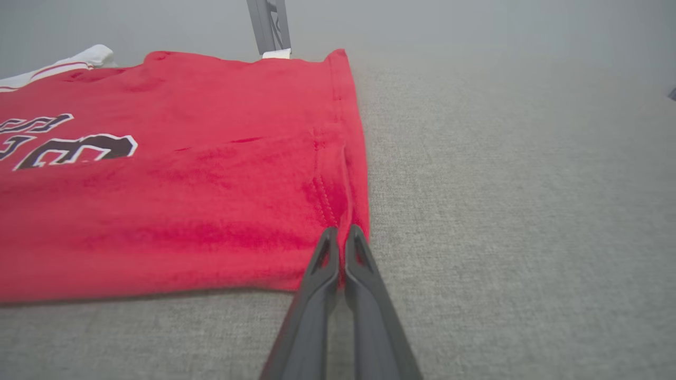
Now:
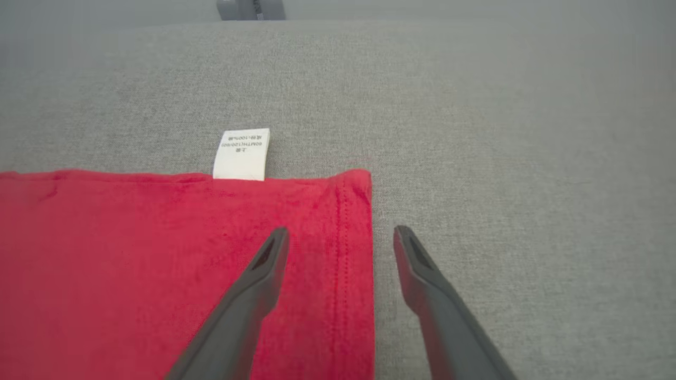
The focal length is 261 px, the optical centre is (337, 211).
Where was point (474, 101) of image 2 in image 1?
[458, 71]
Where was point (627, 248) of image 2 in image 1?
[594, 131]
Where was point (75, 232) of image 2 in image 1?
[168, 129]
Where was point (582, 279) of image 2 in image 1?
[565, 144]
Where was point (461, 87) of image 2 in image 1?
[447, 66]
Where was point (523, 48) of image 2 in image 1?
[487, 52]
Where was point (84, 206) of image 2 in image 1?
[176, 116]
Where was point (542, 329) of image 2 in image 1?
[543, 168]
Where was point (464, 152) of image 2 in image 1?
[457, 91]
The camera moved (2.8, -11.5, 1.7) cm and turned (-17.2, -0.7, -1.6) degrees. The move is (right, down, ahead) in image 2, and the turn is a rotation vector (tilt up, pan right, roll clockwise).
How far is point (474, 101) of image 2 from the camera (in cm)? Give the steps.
Match in image 1: (458, 71)
Lens distortion: small
Without the rotation = (458, 71) rotated by (17.2, 0.7, 1.6) degrees = (499, -50)
Disparity in y = -50 - 101 = -151 px
Pixels from centre = -50 - 211 = -261 px
Depth = (focal length × move down - pixels from centre × move ahead) / disparity = (261 × (-11.5) - (-261) × 1.7) / (-151) = (-3001.5 - (-443.7)) / (-151) = -2557.8 / (-151) = 16.9 cm
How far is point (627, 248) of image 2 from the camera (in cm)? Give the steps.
Match in image 1: (594, 131)
Lens distortion: too large to triangulate
Estimated depth ≈ 12.6 cm
